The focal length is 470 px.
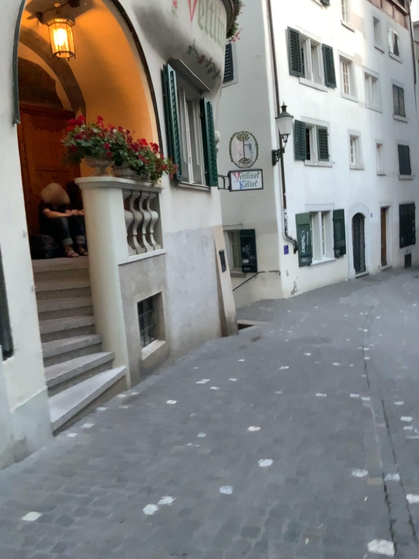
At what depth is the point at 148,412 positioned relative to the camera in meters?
4.20

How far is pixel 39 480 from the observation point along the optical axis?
289 centimetres

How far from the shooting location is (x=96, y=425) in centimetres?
391

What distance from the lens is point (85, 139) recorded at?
15.3 feet

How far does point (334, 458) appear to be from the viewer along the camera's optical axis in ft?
10.5

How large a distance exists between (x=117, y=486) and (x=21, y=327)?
132 cm

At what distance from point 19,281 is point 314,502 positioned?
2427 millimetres

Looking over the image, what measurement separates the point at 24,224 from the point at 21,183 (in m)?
1.77

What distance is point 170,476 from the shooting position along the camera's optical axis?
294 centimetres

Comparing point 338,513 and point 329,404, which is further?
point 329,404

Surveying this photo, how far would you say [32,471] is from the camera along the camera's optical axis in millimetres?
3014

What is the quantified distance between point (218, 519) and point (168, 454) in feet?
3.03

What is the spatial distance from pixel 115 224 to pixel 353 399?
2961 mm

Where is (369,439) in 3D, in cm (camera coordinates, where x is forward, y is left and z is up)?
(355, -122, -126)

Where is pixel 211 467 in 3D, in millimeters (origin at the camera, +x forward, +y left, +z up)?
(3076, -21, -1282)

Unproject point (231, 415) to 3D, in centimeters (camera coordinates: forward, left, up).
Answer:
(414, -20, -126)

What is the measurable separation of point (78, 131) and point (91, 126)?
14 centimetres

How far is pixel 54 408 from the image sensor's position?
3.94 meters

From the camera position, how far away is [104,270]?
4.87 meters
